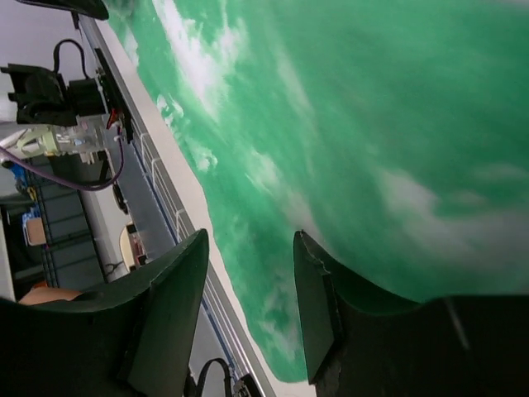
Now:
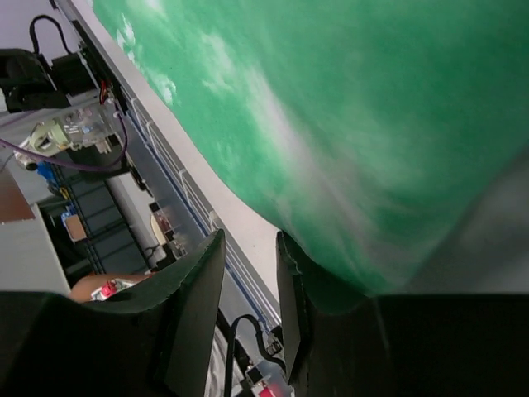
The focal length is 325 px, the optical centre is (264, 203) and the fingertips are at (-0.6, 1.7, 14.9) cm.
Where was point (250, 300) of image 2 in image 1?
[222, 344]
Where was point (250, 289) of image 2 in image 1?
[226, 334]
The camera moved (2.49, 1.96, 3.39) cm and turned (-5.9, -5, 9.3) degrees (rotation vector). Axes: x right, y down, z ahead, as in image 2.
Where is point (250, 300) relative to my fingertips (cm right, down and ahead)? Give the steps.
Match in image 1: (222, 344)
Lens distortion: small
Corrected for the turn = (222, 344) rotated by (5.9, 5, -9.3) degrees = (271, 308)
Shift in x = 271 - 250 = 21 px
Pixels from centre = 271 - 264 = 7 px
Depth = (focal length · move right - pixels from centre · move ahead) / shift = (325 · 2.49 - 7 · 3.39) / 21 = (809.25 - 23.73) / 21 = 785.52 / 21 = 37.4 cm
Right of the camera = (x - centre x) · depth / focal length = (250 - 264) · 37.4 / 325 = -1.6 cm
Down from the camera = (y - centre y) · depth / focal length = (300 - 203) · 37.4 / 325 = 11.2 cm
Offset = (right, down, depth) - fingertips = (-1.6, 11.2, 37.4) - (-0.6, 1.7, 14.9) = (-1.0, 9.5, 22.5) cm
Between the fingers? no
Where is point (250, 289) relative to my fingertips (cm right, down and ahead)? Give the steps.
Match in image 1: (226, 334)
Lens distortion: small
Corrected for the turn = (226, 334) rotated by (5.9, 5, -9.3) degrees = (273, 298)
Shift in x = 273 - 250 = 23 px
Pixels from centre = 273 - 264 = 9 px
Depth = (focal length · move right - pixels from centre · move ahead) / shift = (325 · 2.49 - 9 · 3.39) / 23 = (809.25 - 30.51) / 23 = 778.74 / 23 = 33.9 cm
Right of the camera = (x - centre x) · depth / focal length = (250 - 264) · 33.9 / 325 = -1.5 cm
Down from the camera = (y - centre y) · depth / focal length = (289 - 203) · 33.9 / 325 = 9.0 cm
Offset = (right, down, depth) - fingertips = (-1.5, 9.0, 33.9) - (-0.6, 1.7, 14.9) = (-0.9, 7.3, 19.0) cm
Between the fingers? no
